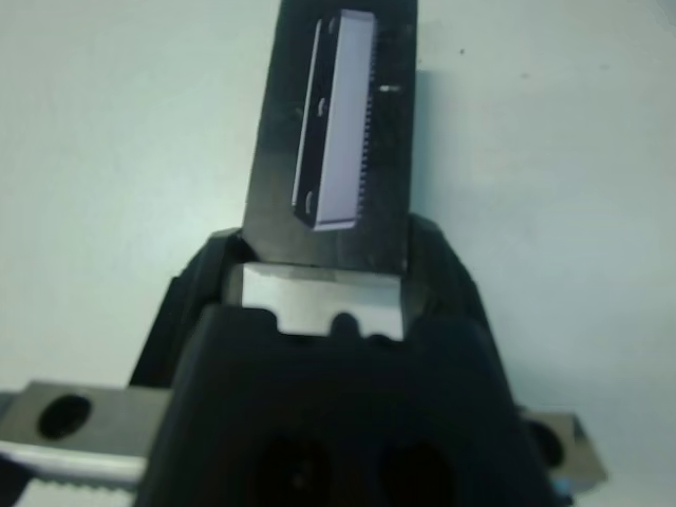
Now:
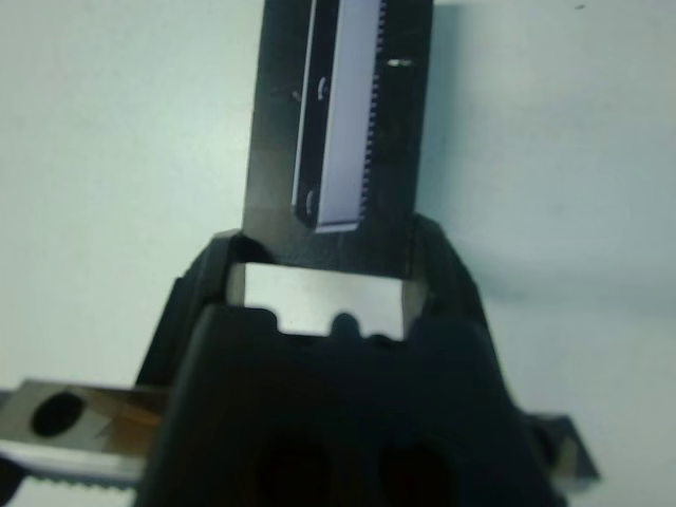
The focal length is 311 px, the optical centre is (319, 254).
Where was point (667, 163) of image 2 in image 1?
[604, 186]
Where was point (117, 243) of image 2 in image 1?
[69, 273]
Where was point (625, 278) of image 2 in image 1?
[590, 288]
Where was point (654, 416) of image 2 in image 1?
[647, 430]
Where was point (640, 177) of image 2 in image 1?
[584, 199]
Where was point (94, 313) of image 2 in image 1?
[25, 356]
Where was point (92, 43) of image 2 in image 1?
[80, 82]
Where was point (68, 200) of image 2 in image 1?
[20, 227]
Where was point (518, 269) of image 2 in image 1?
[493, 284]
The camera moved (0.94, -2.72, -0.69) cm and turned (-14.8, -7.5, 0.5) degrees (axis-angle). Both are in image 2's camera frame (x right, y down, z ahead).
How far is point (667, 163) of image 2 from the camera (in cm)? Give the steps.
Match in image 1: (604, 186)
Lens distortion: too large to triangulate
Estimated depth ≈ 11.0 cm
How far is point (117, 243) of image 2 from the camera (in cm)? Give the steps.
Match in image 1: (69, 273)
Lens distortion: small
Without the rotation = (69, 273) rotated by (14.8, 7.5, -0.5) degrees = (127, 196)
Disparity in y = 196 − 243 = -47 px
Pixels from centre = 196 − 254 = -58 px
Depth = (focal length × move down − pixels from centre × move ahead) ÷ disparity = (311 × (-2.72) − (-58) × (-0.69)) ÷ (-47) = (-845.92 − 40.02) ÷ (-47) = -885.94 ÷ (-47) = 18.8 cm
